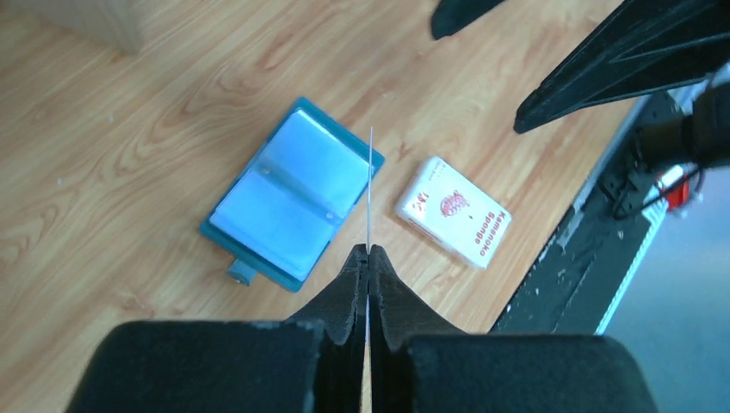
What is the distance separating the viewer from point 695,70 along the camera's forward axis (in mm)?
144

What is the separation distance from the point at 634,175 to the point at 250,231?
1.604 ft

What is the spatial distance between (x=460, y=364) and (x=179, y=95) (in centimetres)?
36.6

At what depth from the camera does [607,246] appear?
1.542 ft

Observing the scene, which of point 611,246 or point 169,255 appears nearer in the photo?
point 169,255

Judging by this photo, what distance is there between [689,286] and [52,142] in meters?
0.75

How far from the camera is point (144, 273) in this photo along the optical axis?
306 mm

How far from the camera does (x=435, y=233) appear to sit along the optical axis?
369 mm

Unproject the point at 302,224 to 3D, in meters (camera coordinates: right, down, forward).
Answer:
(-0.063, 0.013, 0.340)

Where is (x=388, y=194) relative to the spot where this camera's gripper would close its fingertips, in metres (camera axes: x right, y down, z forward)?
(0.019, -0.034, 0.236)

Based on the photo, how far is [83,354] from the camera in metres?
0.29

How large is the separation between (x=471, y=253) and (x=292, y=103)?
232mm

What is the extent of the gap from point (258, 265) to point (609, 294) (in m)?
0.42

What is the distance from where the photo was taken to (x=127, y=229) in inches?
12.02

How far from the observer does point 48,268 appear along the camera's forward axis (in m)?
0.28

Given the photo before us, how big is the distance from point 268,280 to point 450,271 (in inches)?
7.43

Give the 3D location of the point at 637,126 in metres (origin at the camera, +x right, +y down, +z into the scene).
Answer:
(0.367, -0.116, 0.508)

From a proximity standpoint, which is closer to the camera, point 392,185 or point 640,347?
point 392,185

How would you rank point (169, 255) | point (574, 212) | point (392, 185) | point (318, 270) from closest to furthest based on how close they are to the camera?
1. point (169, 255)
2. point (318, 270)
3. point (392, 185)
4. point (574, 212)

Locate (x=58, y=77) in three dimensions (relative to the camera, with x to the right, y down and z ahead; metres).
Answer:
(-0.256, -0.109, 0.300)

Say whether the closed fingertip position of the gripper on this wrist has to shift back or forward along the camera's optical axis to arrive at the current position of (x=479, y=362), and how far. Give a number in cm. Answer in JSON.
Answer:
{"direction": "back", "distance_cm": 11.8}

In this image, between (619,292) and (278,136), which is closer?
(278,136)

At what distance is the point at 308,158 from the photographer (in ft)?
1.15

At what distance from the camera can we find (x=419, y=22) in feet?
1.37

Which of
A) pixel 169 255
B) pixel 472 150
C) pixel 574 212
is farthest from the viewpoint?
pixel 574 212

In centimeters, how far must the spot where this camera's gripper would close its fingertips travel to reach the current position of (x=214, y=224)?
20.8

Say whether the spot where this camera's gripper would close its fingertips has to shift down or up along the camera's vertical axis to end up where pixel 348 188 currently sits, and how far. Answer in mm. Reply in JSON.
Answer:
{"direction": "up", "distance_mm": 39}
